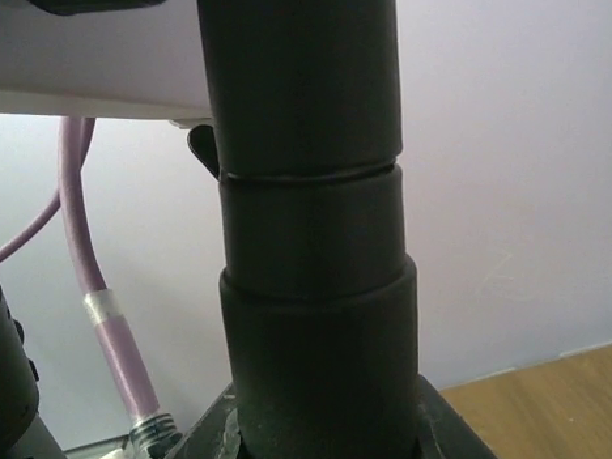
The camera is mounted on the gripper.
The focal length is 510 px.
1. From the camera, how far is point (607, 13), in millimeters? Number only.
570
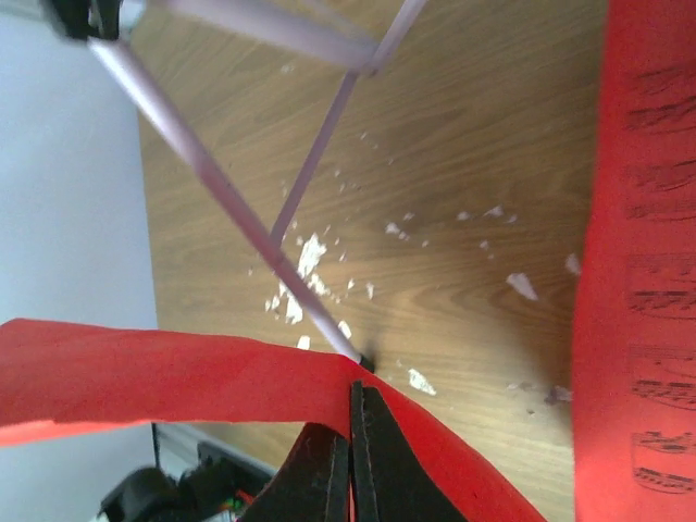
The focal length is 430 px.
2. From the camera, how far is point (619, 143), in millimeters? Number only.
224
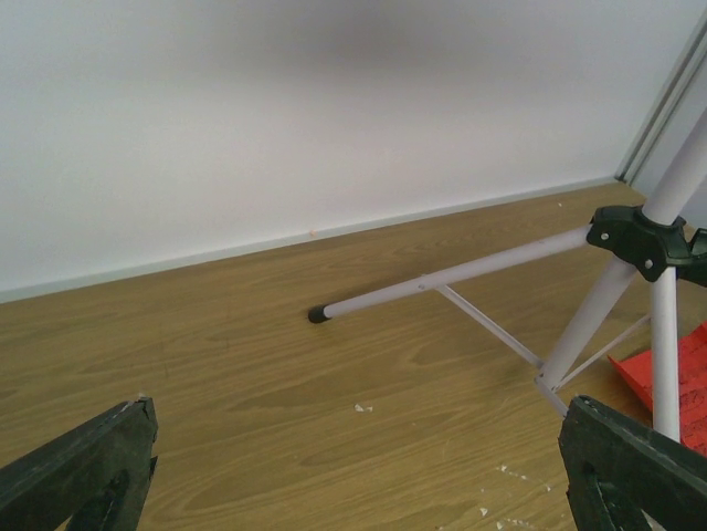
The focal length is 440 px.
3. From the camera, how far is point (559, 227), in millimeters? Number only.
672
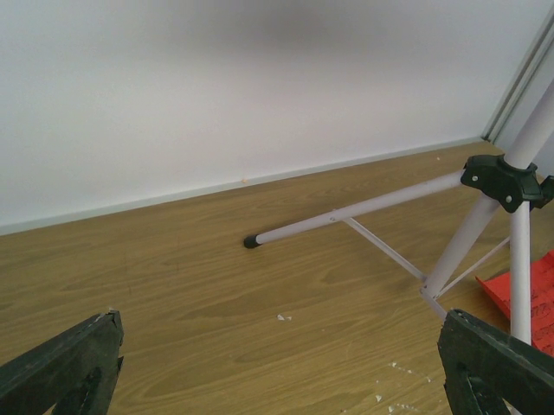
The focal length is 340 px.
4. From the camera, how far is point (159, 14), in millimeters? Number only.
410
